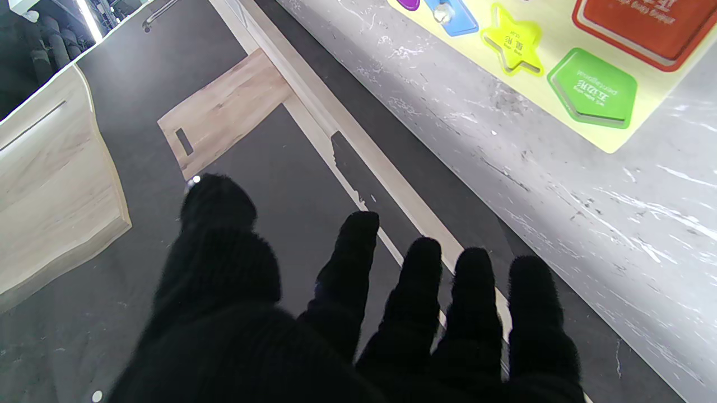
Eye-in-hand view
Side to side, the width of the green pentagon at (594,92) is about 4.6 centimeters.
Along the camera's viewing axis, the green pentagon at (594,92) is 16.2 centimeters out.
